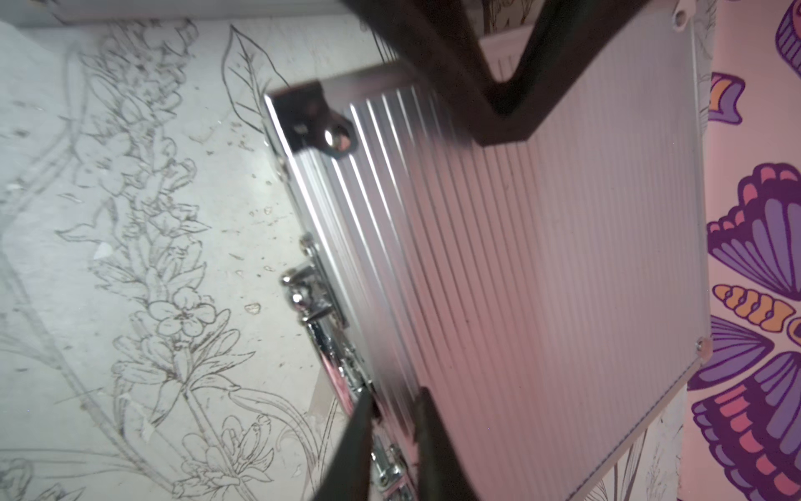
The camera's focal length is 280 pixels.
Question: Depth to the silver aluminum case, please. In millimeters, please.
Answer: The silver aluminum case sits about 117 millimetres away.

